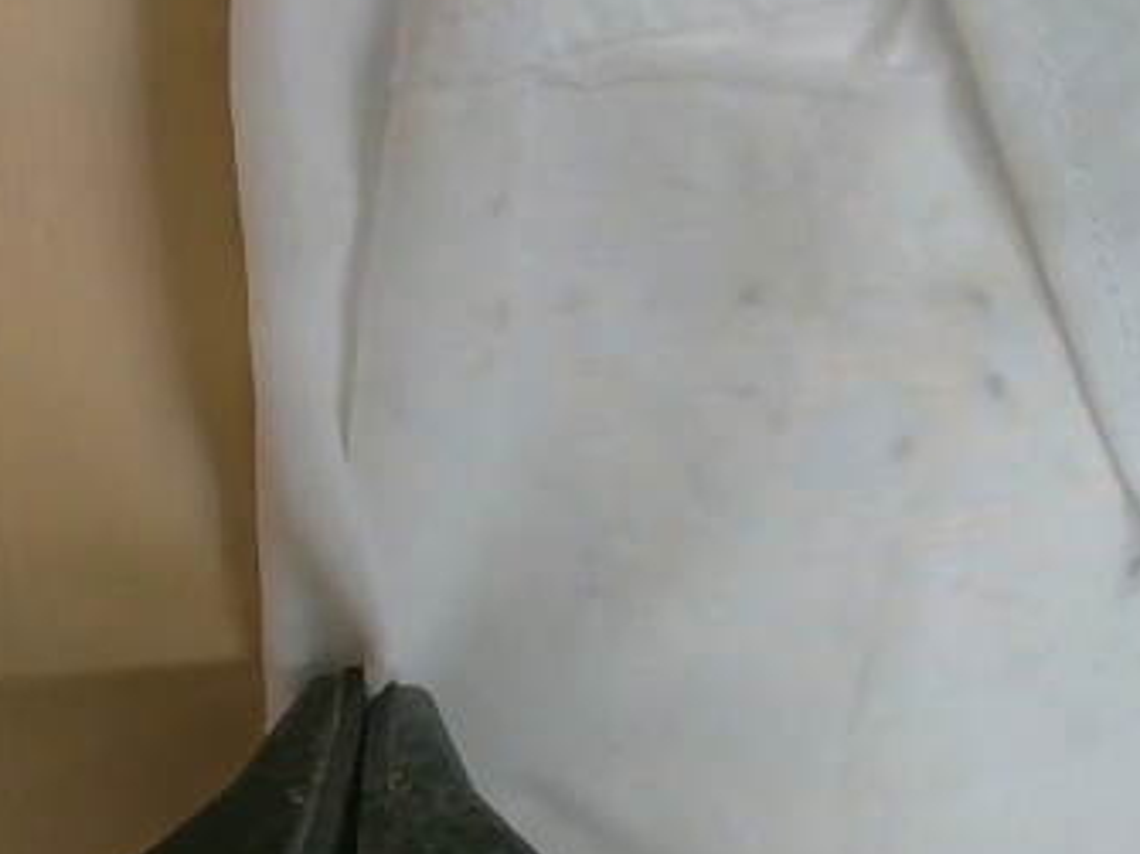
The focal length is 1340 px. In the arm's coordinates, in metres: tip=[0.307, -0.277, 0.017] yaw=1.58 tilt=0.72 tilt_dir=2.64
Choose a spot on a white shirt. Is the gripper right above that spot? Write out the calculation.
White shirt: at (750, 474)
Going straight down, the gripper lands at: (369, 708)
Offset right in the picture ≈ 0.042 m
Offset up in the picture ≈ 0.026 m
Picture right, in the arm's axes = (cos(yaw), sin(yaw)) = (cos(1.58), sin(1.58)) = (-0.009, 1.000)
Picture up, in the arm's axes = (-sin(yaw), cos(yaw)) = (-1.000, -0.009)
Move = offset right × picture right + offset up × picture up = 0.042 × (-0.009, 1.000) + 0.026 × (-1.000, -0.009) = (-0.026, 0.042) m
Goal = tip + move = (0.307, -0.277) + (-0.026, 0.042) = (0.281, -0.235) m
Length of the move = √((-0.026)² + 0.042²) = 0.049 m
Lined up (within 0.02 m)? 0.049 ≥ 0.02, so no
